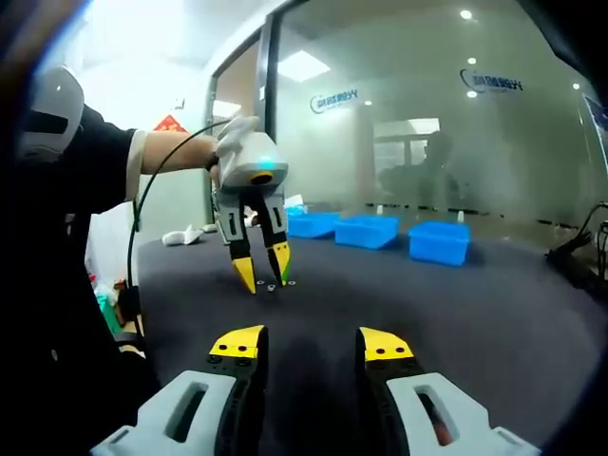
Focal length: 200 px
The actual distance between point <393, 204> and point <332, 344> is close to sixty centimetres.
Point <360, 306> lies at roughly twenty-one centimetres from the camera.
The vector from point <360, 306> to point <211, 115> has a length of two hundred ten centimetres.
